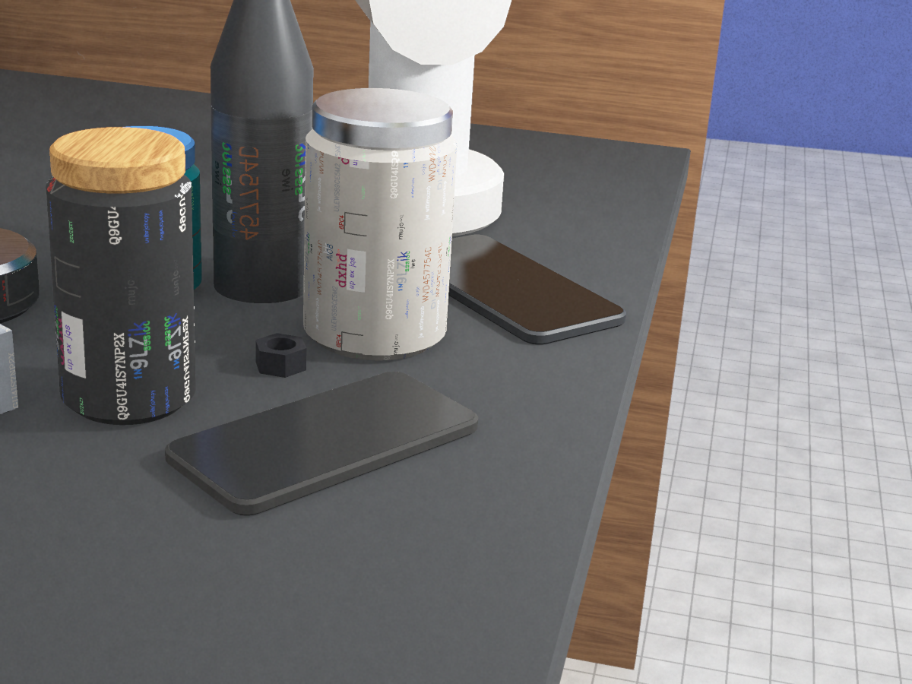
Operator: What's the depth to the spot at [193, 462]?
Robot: 64.4 centimetres
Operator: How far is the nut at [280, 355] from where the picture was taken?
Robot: 74.4 centimetres
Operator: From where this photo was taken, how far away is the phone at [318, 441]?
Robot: 66.9 centimetres
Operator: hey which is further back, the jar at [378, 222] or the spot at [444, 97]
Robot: the spot at [444, 97]
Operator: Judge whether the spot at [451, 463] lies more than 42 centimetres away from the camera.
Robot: yep
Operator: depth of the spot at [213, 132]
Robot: 81.4 centimetres
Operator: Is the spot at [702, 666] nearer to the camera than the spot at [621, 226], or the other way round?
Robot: the spot at [621, 226]
